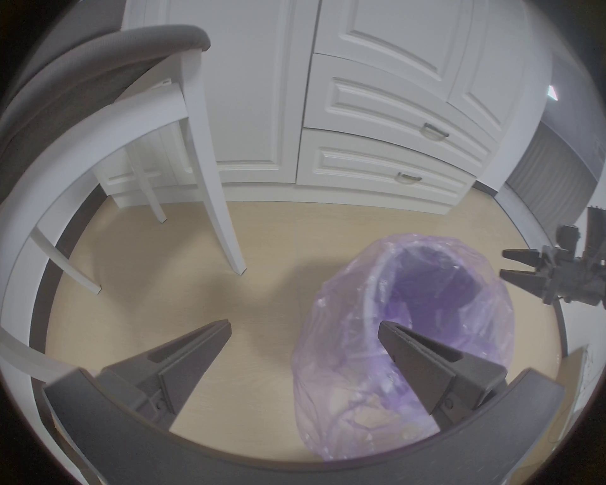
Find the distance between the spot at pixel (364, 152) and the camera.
The depth is 43.6 centimeters.
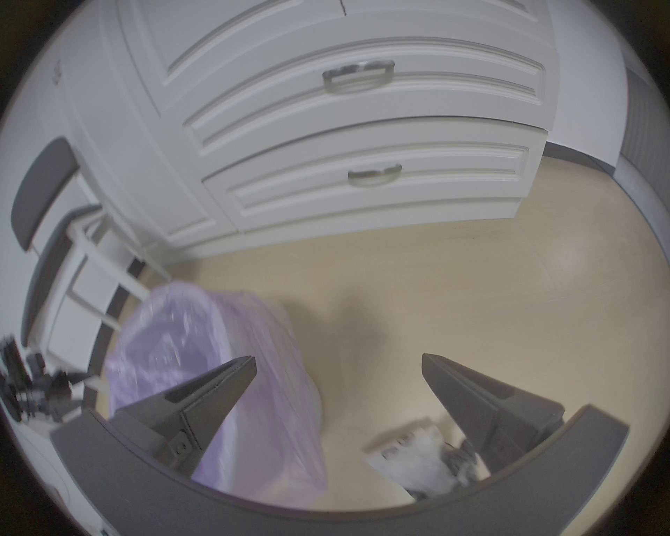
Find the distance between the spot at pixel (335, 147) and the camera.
The depth is 30.0 centimeters.
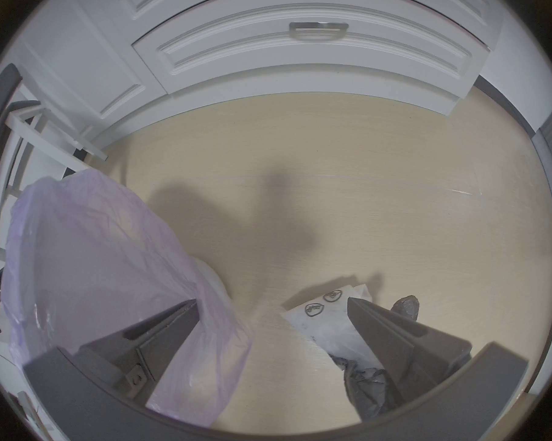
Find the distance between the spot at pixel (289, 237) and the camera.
The depth is 24.1 centimeters.
